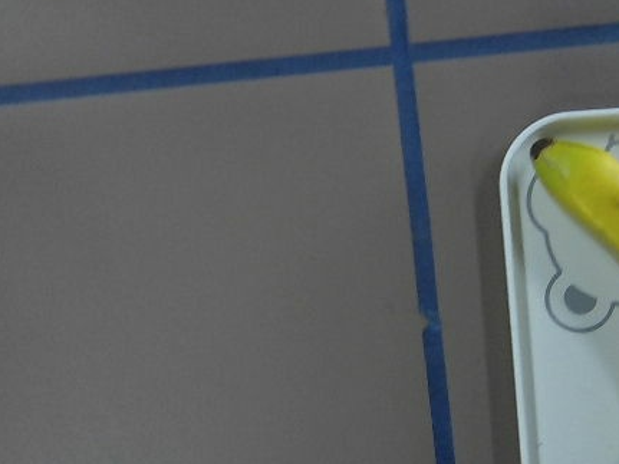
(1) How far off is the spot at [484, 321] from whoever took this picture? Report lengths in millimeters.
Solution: 331
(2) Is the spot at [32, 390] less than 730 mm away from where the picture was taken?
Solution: Yes.
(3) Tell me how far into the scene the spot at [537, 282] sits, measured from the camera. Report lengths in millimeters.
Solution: 326
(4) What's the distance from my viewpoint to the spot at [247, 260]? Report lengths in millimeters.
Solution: 340
